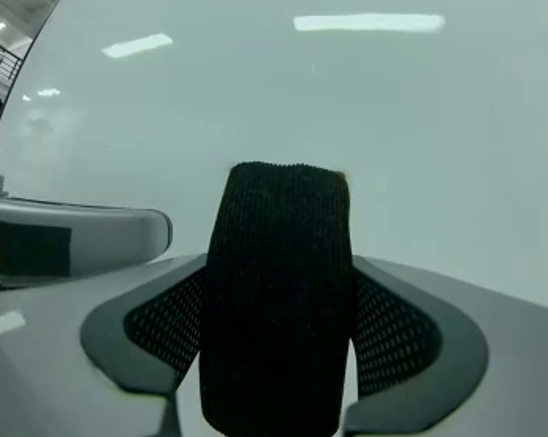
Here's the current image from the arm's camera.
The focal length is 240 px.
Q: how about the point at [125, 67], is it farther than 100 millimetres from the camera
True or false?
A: true
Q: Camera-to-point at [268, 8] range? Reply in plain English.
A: The point at [268, 8] lies at roughly 202 millimetres from the camera.
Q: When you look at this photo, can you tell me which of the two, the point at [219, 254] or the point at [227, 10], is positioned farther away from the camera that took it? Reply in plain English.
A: Checking the point at [219, 254] against the point at [227, 10], the farther from the camera turns out to be the point at [227, 10].
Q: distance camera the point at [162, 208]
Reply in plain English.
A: The point at [162, 208] lies at roughly 240 millimetres from the camera.
